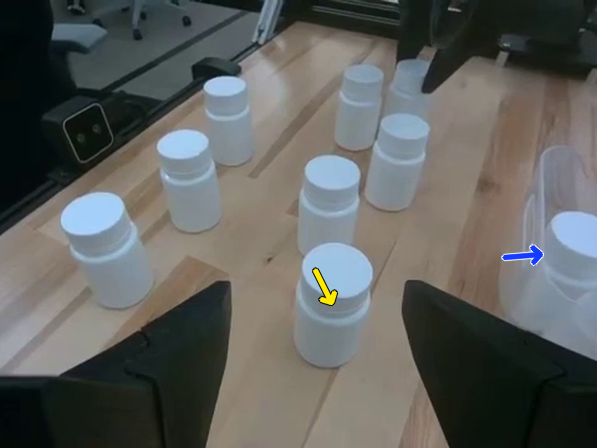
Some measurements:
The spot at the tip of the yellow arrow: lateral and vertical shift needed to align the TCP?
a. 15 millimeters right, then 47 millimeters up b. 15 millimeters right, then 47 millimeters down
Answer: b
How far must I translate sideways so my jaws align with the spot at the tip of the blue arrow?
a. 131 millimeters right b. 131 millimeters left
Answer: a
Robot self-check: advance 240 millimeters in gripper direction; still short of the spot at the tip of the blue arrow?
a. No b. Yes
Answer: a
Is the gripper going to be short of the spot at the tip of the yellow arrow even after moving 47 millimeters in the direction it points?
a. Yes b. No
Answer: a
